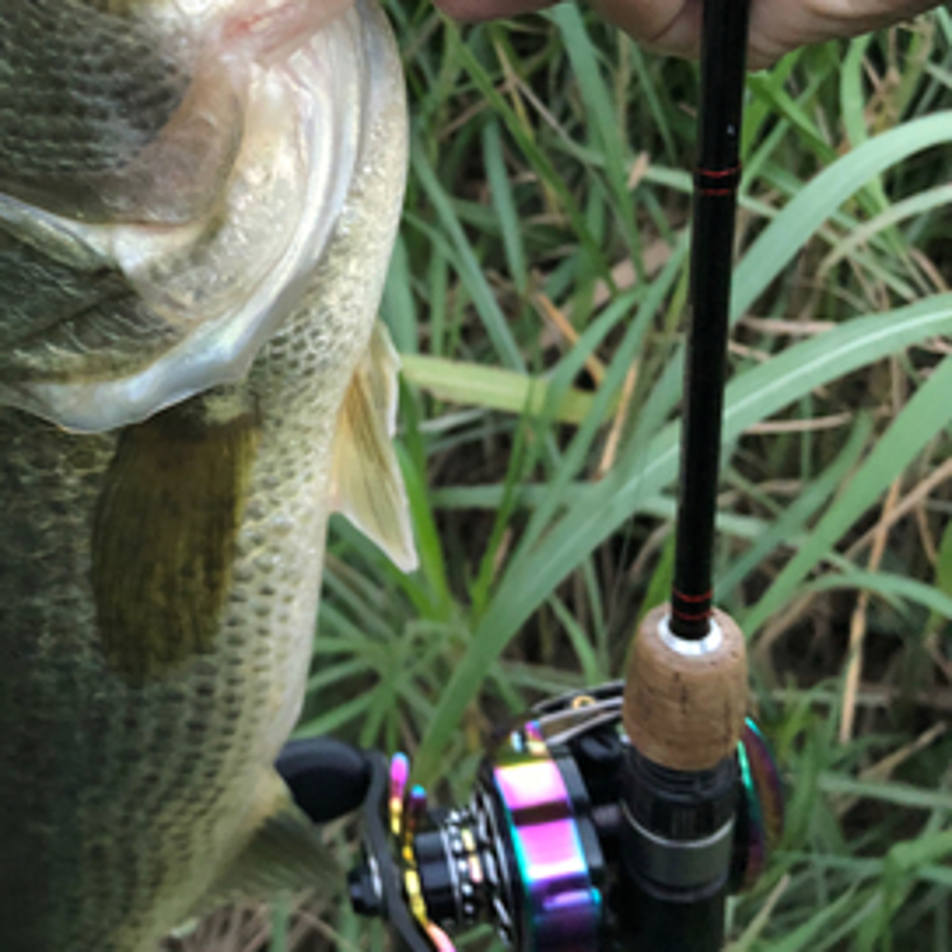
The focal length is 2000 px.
Input: In three-dimensional space, how far apart are the surface at (582, 925) and the cork rod grip located at (684, 694)? (in m)
Output: ~0.058 m
Input: In three-dimensional space, how far apart are the surface at (281, 607) and the surface at (78, 929)? (in m)
Output: ~0.105 m
Input: what depth is the cork rod grip located at (684, 694) at
(in m)
Output: ~0.393 m
Input: Check whether the surface at (78, 929) lies at a greater depth than the surface at (47, 229).
Output: yes
Input: If I'm looking through this camera, how far away is the surface at (582, 925)? (in m)
Output: ~0.412 m
Input: What's the camera depth reading for the surface at (281, 607)? (in m)
Output: ~0.453 m
